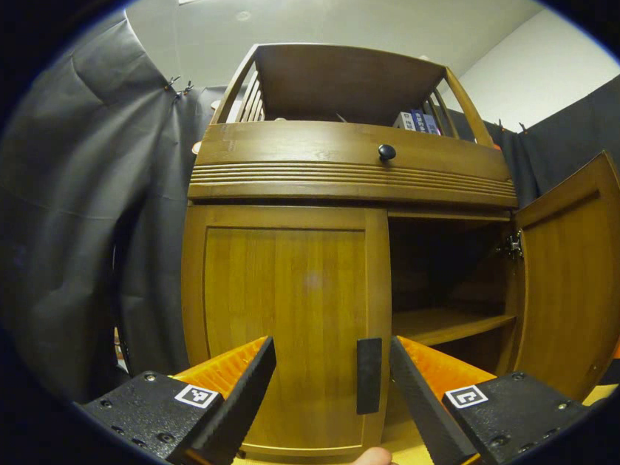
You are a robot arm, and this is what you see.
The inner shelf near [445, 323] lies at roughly 14.0 in from the camera.
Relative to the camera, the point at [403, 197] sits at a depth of 11.2 in.
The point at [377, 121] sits 27.9 in from the camera.
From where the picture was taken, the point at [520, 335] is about 9.6 in away.
